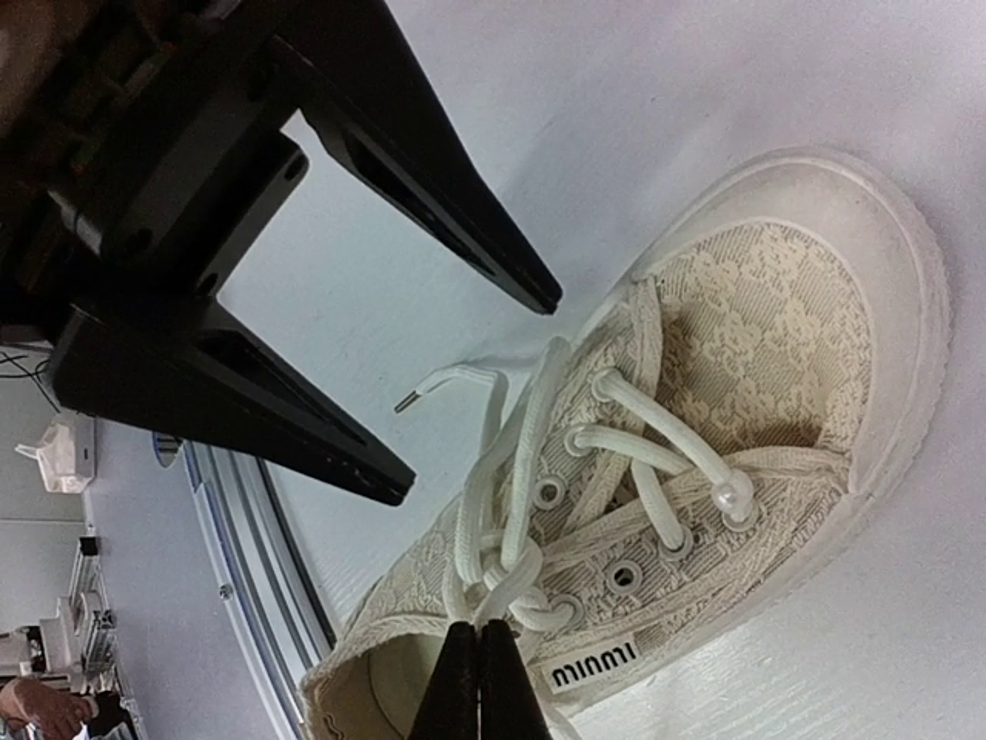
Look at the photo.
Operator: If the gripper were to line up with the shoe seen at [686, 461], would it shift left or right?
Robot: Right
Operator: Find: distance between gripper tips and the small white tag. (Unit: metres) Roughly is fine.
Robot: 0.04 m
Operator: Camera frame question: should the TCP go up or down to point at the shoe?
Robot: Up
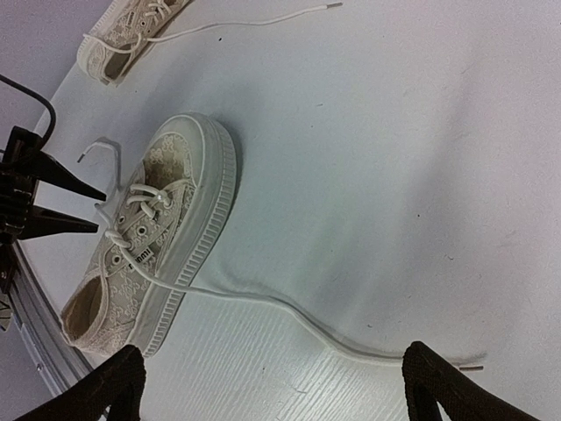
Operator: If the gripper were to line up with the shoe seen at [162, 234], would it shift left or right?
Robot: Left
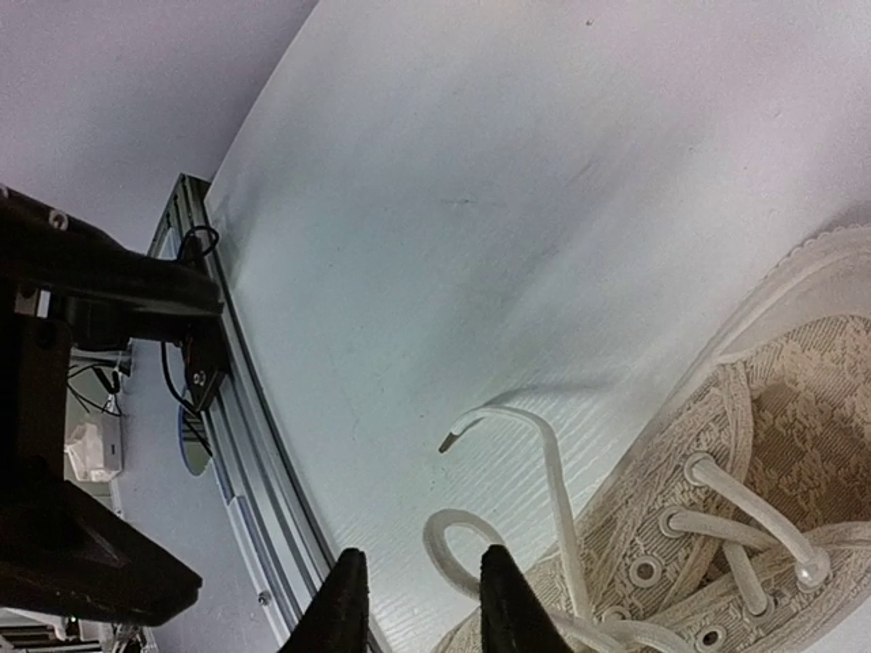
Operator: If the gripper were to line up with the shoe seen at [640, 567], would it shift left or right?
Robot: Right
